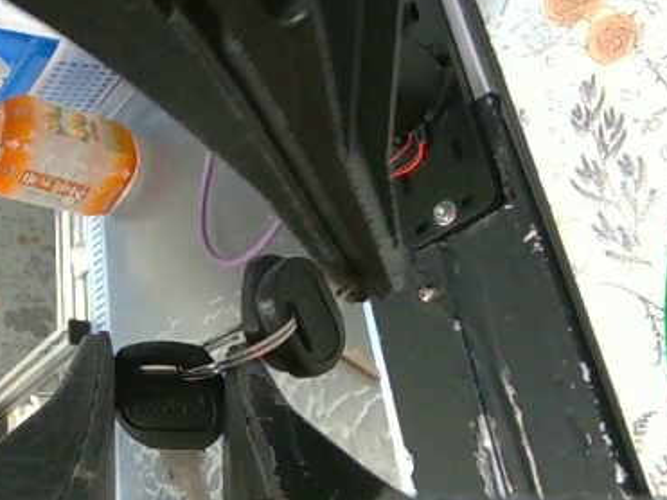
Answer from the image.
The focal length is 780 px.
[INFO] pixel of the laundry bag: not in this picture
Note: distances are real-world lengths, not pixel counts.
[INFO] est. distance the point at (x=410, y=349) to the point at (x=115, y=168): 411 millimeters
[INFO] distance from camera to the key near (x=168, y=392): 137 millimeters
